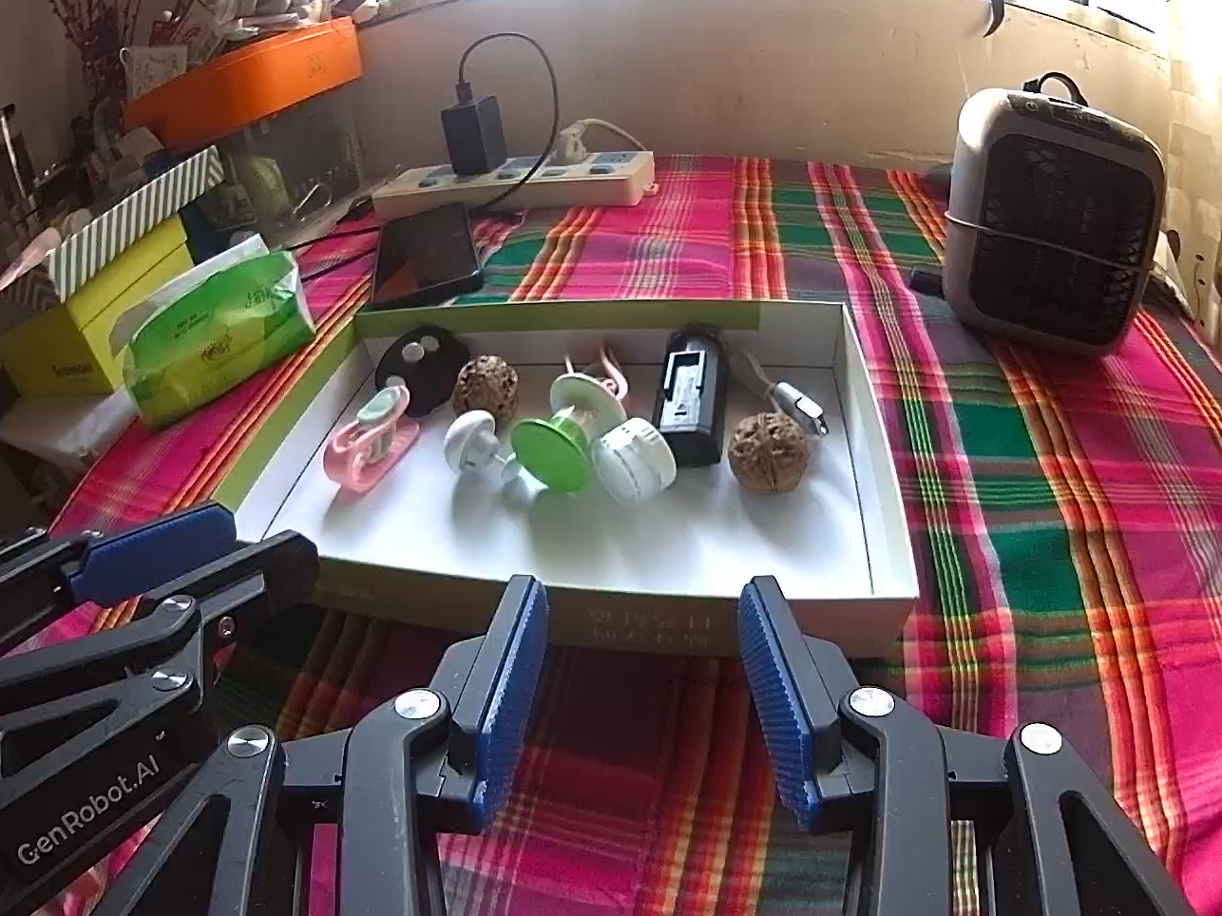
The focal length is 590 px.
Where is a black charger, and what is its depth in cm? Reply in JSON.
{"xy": [692, 397], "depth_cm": 22.0}
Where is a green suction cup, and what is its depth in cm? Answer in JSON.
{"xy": [552, 454], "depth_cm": 20.4}
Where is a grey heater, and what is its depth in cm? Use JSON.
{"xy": [1056, 226], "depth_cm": 21.5}
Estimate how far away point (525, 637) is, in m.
0.10
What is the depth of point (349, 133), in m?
0.54
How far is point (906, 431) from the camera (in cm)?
22.8
